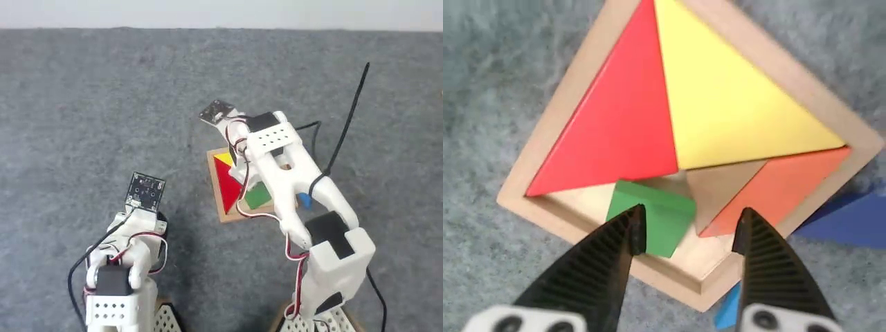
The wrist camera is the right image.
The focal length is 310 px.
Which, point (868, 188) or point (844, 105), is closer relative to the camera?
point (844, 105)

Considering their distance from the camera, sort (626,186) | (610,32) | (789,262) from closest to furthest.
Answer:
1. (789,262)
2. (610,32)
3. (626,186)

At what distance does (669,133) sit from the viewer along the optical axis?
132 millimetres

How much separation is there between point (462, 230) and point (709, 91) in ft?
0.464

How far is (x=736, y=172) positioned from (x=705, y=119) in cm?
2.9

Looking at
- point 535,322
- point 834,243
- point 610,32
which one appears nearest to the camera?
point 535,322

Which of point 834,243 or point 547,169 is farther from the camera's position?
point 834,243

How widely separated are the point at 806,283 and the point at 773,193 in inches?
2.42

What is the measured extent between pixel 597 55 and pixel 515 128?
5.2cm

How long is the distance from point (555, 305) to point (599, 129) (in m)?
0.073

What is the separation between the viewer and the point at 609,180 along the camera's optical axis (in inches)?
5.57

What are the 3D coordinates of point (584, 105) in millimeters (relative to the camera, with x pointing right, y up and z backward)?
(-31, 23, -128)

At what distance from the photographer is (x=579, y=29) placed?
4.93 inches

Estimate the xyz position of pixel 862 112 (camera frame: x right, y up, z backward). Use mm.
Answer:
(87, 22, -138)

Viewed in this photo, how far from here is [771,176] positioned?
139 mm

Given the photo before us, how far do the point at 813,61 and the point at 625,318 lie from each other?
0.555 feet

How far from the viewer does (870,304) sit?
0.597 feet

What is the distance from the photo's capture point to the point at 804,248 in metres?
0.167

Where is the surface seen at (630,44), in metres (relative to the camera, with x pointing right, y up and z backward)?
(-0.011, 0.044, -0.118)

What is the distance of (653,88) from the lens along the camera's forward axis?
0.125 m

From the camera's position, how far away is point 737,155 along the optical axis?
0.136 metres

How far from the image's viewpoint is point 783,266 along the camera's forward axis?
0.091 meters

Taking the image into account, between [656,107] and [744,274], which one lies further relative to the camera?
[656,107]
